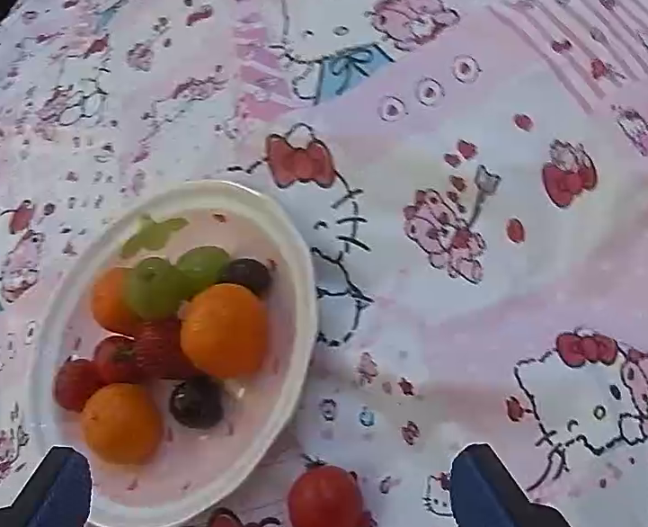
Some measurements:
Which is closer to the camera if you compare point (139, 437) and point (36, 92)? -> point (139, 437)
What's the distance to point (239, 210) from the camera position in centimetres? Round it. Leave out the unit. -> 30
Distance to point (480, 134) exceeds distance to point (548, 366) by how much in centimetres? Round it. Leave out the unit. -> 6
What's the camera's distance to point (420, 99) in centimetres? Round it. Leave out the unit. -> 28
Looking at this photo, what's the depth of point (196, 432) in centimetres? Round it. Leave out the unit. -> 27
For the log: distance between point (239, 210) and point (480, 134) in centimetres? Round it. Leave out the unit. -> 14
